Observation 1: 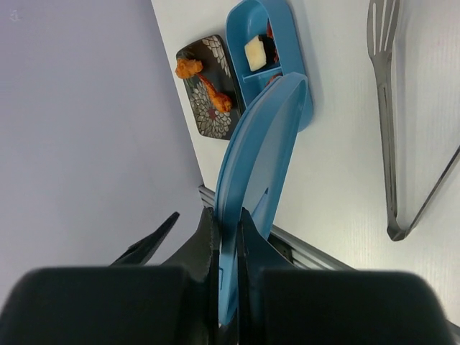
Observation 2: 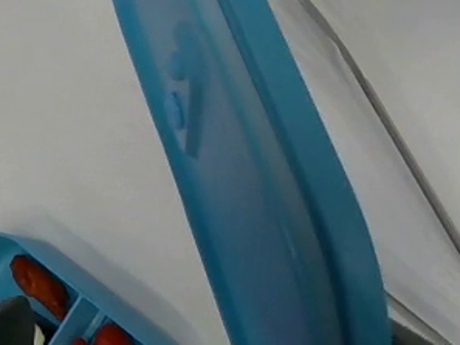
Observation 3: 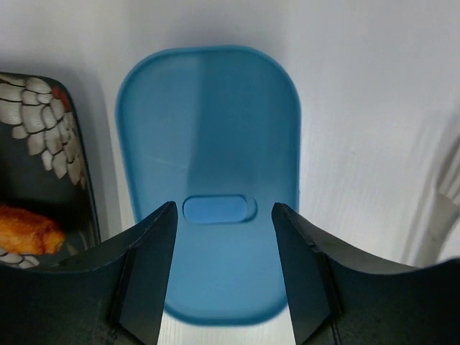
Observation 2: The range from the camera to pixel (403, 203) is 35.1 cm.
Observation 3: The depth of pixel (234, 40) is 18.2 cm.
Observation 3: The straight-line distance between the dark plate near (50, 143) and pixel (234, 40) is 14.8 cm.
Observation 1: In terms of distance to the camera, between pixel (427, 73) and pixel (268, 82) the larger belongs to pixel (268, 82).
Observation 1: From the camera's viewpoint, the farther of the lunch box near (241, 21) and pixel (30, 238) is pixel (30, 238).
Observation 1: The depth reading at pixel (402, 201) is 33.3 cm.
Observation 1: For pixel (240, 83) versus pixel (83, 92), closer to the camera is pixel (240, 83).
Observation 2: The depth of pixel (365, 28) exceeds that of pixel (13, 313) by 25.0 cm.
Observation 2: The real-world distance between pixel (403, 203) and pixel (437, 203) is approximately 1.9 cm.
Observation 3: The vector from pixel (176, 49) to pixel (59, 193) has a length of 15.0 cm.
